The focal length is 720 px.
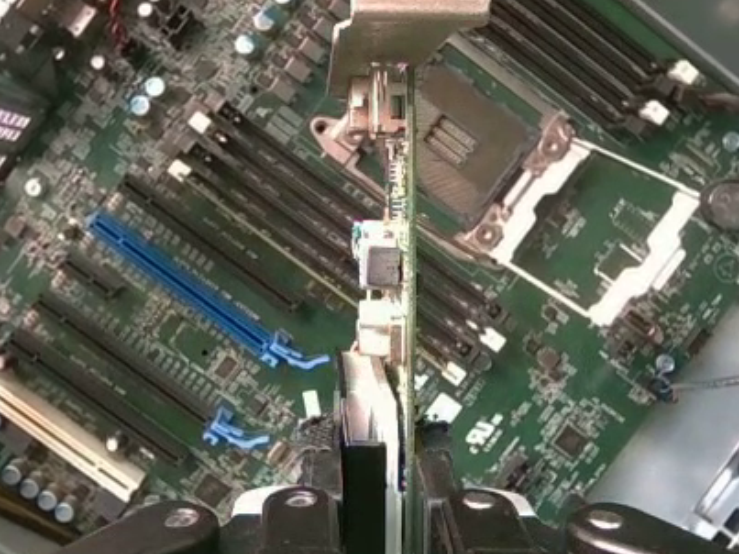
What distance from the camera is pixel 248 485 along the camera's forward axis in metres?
0.314

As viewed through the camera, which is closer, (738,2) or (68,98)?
(738,2)

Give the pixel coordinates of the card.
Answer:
[382, 266]

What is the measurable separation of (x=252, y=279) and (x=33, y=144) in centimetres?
10.9

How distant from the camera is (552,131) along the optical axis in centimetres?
30.8

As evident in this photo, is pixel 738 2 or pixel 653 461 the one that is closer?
pixel 738 2

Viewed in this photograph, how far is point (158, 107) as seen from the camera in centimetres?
29.7

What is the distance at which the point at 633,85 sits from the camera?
1.008 feet

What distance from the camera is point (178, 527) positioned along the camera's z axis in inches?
4.01

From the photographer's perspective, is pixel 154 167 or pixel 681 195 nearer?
pixel 681 195

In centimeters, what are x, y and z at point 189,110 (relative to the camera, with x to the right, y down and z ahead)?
(-7.6, -7.0, 29.8)

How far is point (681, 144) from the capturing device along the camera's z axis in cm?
31.6

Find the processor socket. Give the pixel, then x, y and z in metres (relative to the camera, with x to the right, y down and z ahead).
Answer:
[556,182], at (0.077, -0.039, 0.301)

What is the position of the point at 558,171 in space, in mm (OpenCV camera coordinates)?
(78, -44, 302)

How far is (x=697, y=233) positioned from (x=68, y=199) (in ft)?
0.893

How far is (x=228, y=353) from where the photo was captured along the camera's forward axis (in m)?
0.309

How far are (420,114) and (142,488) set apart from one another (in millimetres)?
200

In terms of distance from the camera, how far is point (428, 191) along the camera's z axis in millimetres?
308
